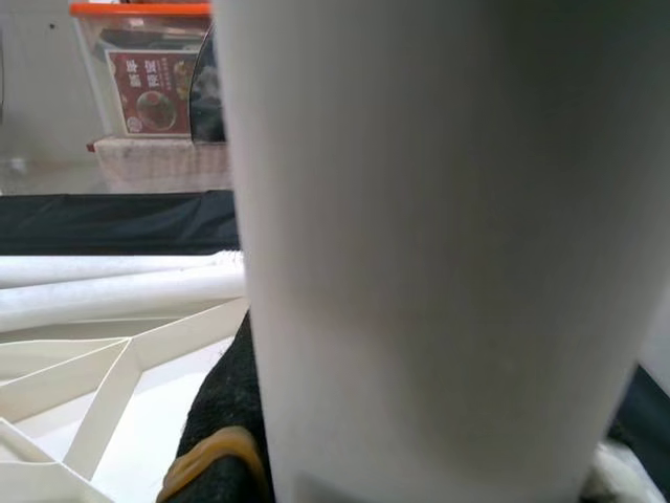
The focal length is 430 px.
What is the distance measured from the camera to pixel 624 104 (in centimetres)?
4.1

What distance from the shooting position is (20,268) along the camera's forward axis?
1.369ft

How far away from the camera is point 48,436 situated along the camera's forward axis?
0.287m

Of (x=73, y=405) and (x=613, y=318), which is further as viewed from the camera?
(x=73, y=405)

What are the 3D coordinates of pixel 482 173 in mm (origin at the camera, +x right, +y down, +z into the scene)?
(15, -8, 44)

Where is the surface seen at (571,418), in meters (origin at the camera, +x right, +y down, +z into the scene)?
(0.032, 0.023, 0.059)

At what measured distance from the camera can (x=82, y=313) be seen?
1.237ft

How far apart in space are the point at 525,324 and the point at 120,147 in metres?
1.129

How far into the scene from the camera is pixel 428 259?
0.048 m

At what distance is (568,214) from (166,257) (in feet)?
1.487

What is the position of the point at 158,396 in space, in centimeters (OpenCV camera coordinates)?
(-13.9, 11.4, 33.0)

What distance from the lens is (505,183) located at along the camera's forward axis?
0.044 meters

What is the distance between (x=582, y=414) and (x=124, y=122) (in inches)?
45.48

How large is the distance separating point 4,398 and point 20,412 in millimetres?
15

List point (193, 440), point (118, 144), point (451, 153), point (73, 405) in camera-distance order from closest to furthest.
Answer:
point (451, 153) → point (193, 440) → point (73, 405) → point (118, 144)

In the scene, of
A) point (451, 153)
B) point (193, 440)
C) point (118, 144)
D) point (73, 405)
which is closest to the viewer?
point (451, 153)

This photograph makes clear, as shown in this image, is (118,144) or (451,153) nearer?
(451,153)

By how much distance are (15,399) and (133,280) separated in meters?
0.127

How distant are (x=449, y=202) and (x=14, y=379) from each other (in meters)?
0.421

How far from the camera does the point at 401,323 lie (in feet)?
0.169

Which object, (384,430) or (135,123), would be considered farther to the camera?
(135,123)

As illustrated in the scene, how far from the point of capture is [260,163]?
0.166 feet

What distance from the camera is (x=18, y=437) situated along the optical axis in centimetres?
27.1
